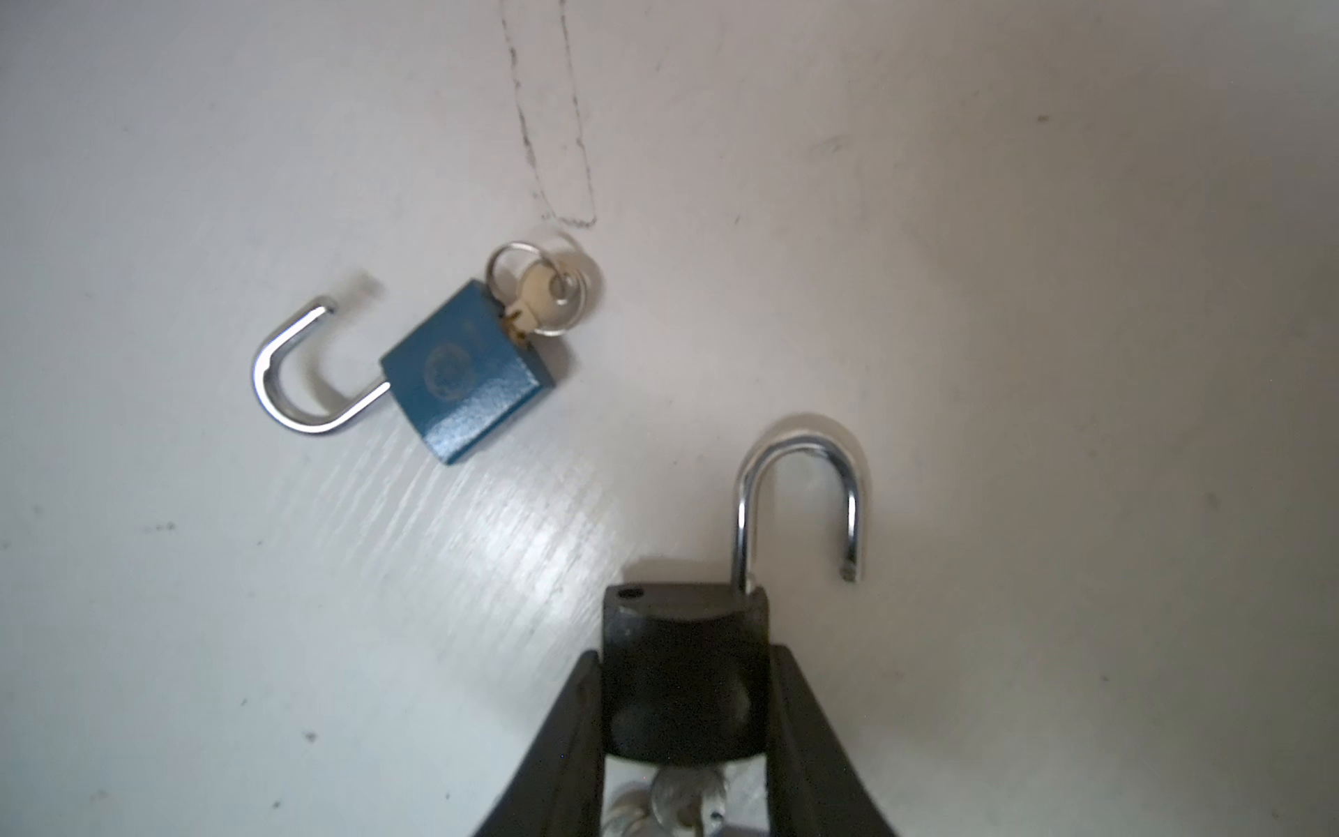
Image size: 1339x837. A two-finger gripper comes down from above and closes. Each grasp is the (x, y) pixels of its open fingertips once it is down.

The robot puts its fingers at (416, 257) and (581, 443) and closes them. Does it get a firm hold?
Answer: Yes

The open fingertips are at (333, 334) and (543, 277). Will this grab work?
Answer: No

